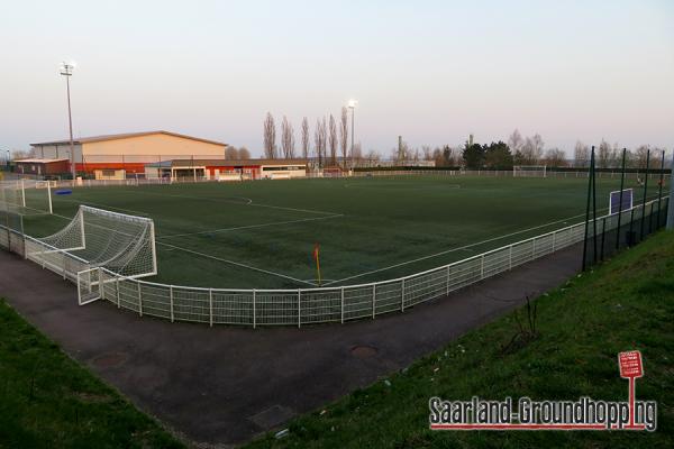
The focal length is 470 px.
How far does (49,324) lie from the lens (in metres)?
12.2

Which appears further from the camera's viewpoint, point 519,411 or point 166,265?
point 166,265

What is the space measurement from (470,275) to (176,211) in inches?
1126

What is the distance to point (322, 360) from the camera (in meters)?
10.0

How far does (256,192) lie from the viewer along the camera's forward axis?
191 ft

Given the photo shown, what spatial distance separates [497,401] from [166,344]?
25.2ft

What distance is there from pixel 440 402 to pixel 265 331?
5.95 metres

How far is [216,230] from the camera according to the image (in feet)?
94.3

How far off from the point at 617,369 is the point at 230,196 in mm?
48537

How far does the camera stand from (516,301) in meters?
14.1

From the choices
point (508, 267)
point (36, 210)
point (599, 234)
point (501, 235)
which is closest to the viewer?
point (508, 267)

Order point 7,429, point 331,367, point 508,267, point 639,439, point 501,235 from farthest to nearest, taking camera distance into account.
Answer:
point 501,235, point 508,267, point 331,367, point 7,429, point 639,439

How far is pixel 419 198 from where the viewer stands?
4959 cm

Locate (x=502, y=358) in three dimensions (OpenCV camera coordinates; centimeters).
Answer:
(298, 241, 841)

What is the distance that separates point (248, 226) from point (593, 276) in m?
21.0

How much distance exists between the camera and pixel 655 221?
2480cm

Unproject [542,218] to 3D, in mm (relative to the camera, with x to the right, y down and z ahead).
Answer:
(14894, -449, 34031)

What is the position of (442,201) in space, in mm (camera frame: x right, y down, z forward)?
(10307, -2260, 45969)

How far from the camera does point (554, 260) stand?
19.3 meters

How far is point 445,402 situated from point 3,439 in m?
5.88

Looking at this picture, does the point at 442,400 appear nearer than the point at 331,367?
Yes

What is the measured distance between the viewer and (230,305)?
12.5 metres

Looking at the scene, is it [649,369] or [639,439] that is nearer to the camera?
[639,439]
